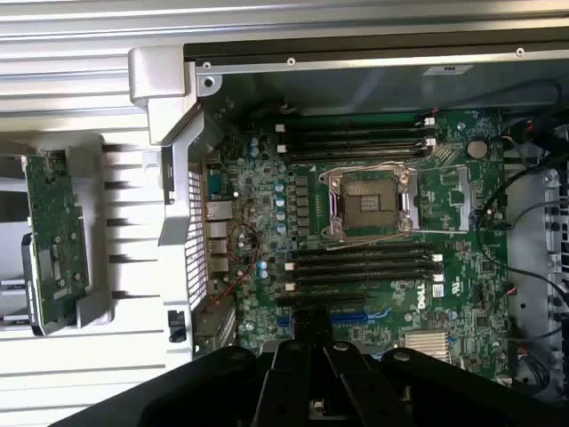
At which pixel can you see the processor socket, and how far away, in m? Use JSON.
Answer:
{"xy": [369, 199], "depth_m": 0.355}

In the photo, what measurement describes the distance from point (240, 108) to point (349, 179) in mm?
128

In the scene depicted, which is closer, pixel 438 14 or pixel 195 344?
pixel 195 344

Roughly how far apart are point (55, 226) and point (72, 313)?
0.087m

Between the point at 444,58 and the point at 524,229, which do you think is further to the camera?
the point at 524,229

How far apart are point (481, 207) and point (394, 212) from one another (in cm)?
9.1

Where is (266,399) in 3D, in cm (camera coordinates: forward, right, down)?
(7.7, -0.4, 4.0)

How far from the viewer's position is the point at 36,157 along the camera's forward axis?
300mm

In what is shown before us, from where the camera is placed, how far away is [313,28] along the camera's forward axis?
36.4cm

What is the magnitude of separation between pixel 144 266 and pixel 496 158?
1.267 ft

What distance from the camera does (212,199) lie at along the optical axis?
341 millimetres

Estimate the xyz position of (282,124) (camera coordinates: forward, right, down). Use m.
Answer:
(0.344, -0.002, -0.092)

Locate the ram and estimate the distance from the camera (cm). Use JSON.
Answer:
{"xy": [52, 236], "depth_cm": 31.4}

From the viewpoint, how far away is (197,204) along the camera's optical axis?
1.002 ft

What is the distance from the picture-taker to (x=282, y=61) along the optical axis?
0.673 feet

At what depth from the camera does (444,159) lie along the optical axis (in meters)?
0.356

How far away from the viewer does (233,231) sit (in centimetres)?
35.7

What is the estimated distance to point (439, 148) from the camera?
1.166 ft

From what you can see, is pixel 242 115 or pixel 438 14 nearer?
pixel 242 115
